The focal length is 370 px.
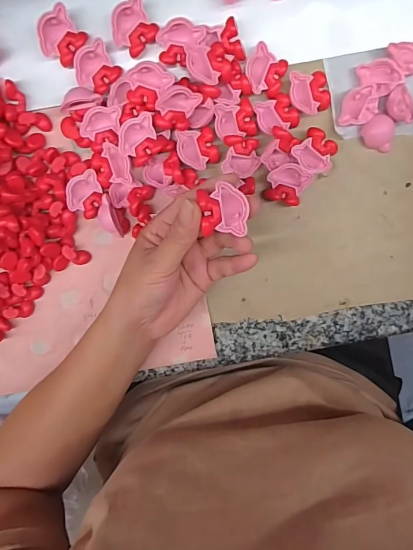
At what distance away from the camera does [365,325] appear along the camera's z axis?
0.359m

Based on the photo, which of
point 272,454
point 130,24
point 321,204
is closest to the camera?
point 272,454

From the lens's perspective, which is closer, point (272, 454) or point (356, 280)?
point (272, 454)

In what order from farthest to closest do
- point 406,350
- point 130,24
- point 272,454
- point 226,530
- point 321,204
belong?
point 406,350, point 321,204, point 130,24, point 272,454, point 226,530

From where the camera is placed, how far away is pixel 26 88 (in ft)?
1.053

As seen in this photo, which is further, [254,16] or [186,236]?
[254,16]

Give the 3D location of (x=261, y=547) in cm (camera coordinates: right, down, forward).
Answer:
(3.2, 15.7, 21.5)

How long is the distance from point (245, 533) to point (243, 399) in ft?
0.391

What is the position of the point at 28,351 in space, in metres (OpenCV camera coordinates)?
(-0.171, 0.073, 0.360)

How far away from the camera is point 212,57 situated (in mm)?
300

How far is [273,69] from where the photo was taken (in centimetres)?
31.5

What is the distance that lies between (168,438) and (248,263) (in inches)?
5.70

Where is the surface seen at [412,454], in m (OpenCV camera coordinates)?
(0.137, 0.119, 0.248)

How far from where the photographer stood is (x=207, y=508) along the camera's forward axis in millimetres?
233

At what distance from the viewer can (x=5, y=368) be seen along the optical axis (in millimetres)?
364

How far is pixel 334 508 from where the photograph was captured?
0.745 ft

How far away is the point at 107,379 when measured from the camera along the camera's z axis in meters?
0.313

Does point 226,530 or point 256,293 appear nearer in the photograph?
point 226,530

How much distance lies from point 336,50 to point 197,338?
286 mm

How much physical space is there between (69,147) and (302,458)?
315mm

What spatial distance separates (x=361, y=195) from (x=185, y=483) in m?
0.279

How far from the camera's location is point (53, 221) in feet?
1.101

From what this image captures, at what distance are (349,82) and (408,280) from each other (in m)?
0.188
